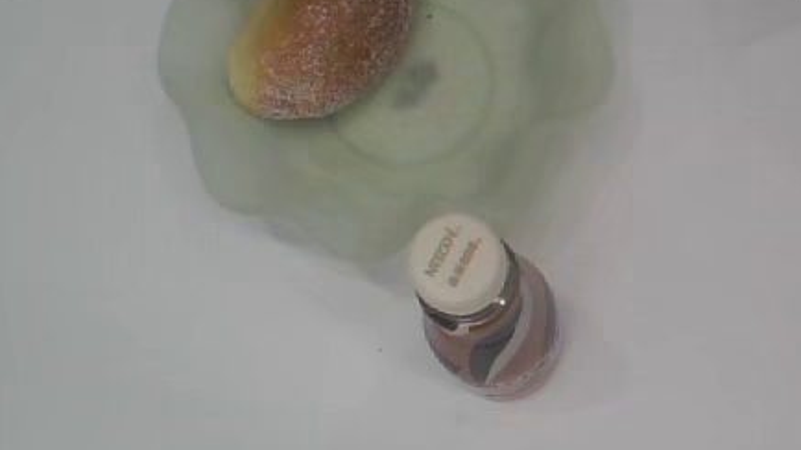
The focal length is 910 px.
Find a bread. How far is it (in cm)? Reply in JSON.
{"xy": [323, 34], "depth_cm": 42.8}
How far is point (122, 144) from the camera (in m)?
0.494
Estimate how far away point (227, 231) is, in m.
0.480
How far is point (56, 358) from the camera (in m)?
0.477
